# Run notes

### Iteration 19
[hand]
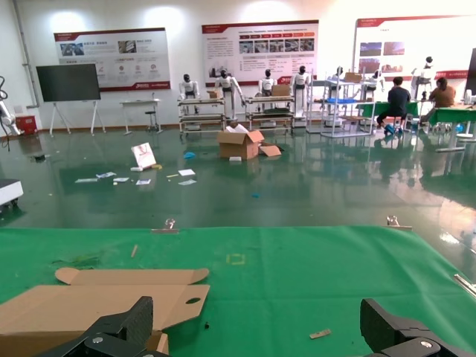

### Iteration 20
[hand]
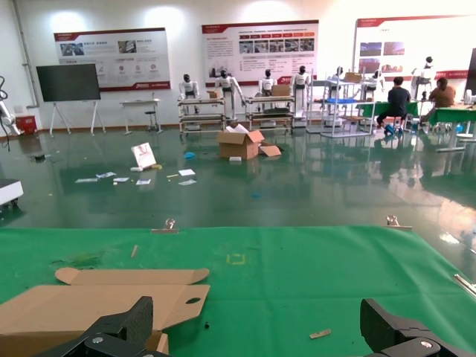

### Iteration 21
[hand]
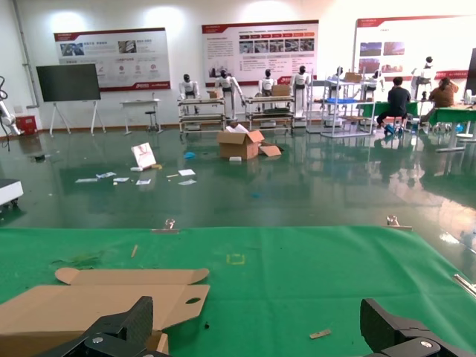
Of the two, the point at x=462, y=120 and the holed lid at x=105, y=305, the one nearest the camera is the holed lid at x=105, y=305.
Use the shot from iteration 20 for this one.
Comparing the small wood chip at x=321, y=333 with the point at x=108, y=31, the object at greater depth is the point at x=108, y=31.
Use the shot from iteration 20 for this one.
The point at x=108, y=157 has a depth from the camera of 490.5 cm.
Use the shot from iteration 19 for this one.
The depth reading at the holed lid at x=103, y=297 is 50.2 cm.
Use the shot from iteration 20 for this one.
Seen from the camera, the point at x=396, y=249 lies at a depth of 64.3 cm.
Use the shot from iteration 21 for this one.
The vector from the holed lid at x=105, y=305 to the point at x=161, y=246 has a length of 23.1 cm.
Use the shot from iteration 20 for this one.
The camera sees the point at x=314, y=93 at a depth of 699.3 cm.
